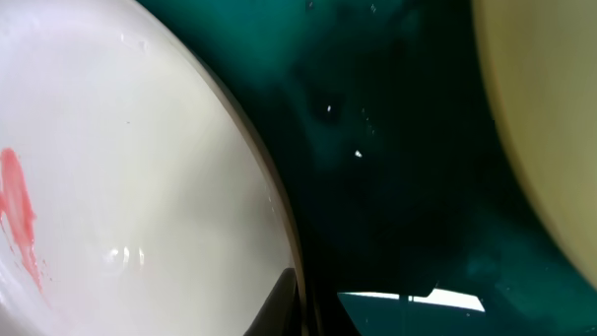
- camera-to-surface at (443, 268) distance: 8.6 cm
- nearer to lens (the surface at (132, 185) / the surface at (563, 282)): the surface at (563, 282)
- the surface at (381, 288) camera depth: 9.3 cm
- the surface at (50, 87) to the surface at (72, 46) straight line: 1.8 cm
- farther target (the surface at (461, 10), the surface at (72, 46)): the surface at (72, 46)
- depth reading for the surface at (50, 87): 11.1 cm
